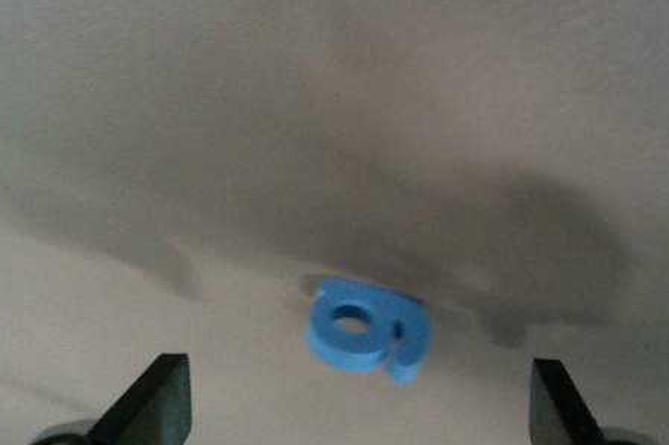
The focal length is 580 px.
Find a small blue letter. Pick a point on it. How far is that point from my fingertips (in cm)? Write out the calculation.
Where the fingertips would meet: at (361, 386), depth: about 16.4 cm
Small blue letter: at (395, 319), depth: about 15.8 cm
Forward = object depth - fingertip depth = 15.8 - 16.4 = -0.6 cm
Right of the fingertips: about 1.0 cm
Down from the fingertips: about -2.1 cm
Distance = sqrt(forward^2 + right^2 + down^2) = sqrt((-0.6)^2 + 1.0^2 + (-2.1)^2) = 2.4 cm
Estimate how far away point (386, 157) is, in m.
0.14
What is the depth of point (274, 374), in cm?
20.0
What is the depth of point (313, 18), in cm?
11.8
